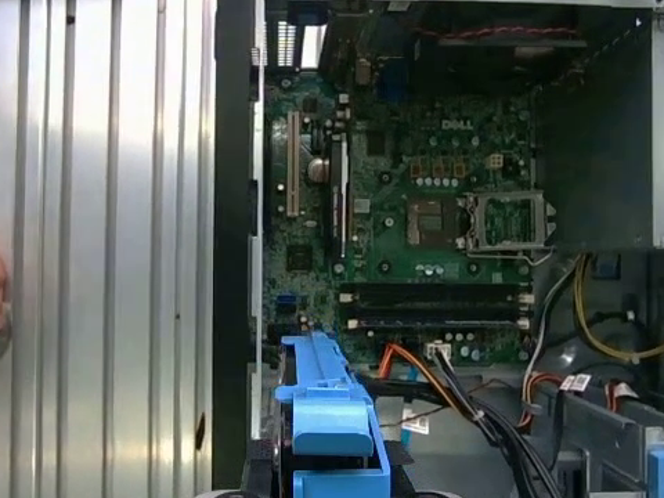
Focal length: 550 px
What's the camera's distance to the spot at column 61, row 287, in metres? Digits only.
0.457

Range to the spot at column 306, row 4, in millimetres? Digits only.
323

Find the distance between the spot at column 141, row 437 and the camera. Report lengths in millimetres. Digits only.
458

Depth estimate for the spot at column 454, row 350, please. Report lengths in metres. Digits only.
0.461

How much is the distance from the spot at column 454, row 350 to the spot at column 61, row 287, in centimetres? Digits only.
33.8

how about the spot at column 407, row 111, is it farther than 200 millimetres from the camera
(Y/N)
Y

